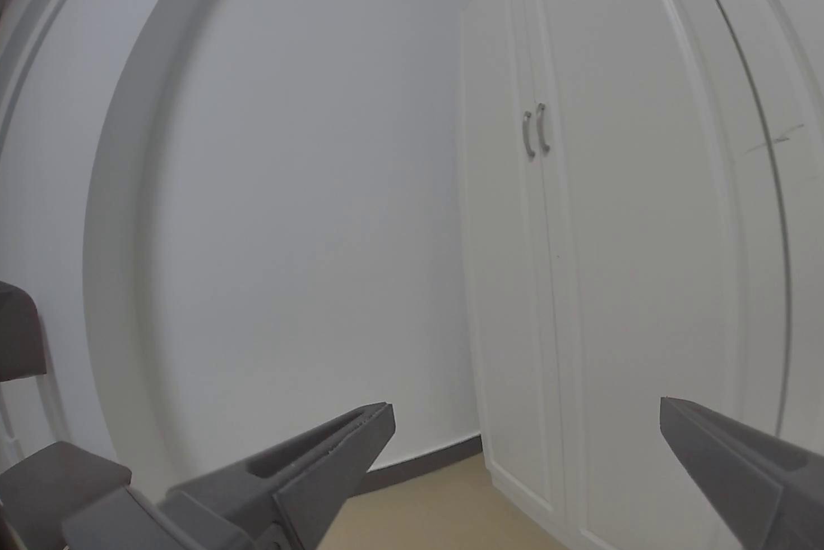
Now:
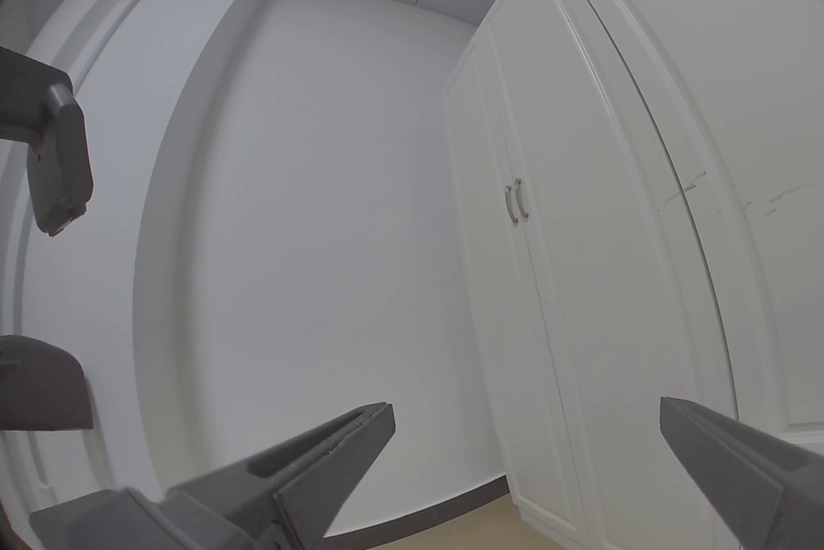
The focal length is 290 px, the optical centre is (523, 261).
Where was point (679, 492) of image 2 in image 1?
[685, 497]
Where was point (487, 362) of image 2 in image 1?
[475, 316]
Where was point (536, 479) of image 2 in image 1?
[515, 449]
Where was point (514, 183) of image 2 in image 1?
[537, 109]
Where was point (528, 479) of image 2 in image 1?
[505, 445]
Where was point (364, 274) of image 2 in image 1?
[345, 201]
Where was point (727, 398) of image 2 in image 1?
[772, 404]
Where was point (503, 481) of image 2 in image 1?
[476, 441]
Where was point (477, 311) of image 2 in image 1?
[470, 257]
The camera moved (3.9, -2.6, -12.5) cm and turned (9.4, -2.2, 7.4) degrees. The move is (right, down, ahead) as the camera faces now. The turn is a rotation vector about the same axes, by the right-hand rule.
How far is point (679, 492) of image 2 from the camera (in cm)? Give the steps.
In image 1: (685, 497)
Lens distortion: too large to triangulate
Depth by eye: about 39.5 cm
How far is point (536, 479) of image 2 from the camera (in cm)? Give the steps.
In image 1: (515, 449)
Lens distortion: too large to triangulate
Depth by eye: about 74.6 cm
